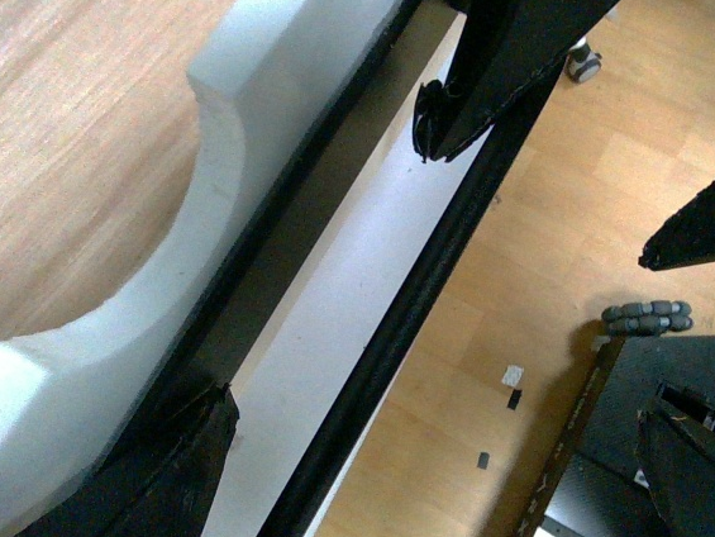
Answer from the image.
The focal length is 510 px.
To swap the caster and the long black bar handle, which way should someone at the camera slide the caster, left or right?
left
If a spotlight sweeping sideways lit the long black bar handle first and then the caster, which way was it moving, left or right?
right
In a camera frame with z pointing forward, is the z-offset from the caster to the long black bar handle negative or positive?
negative
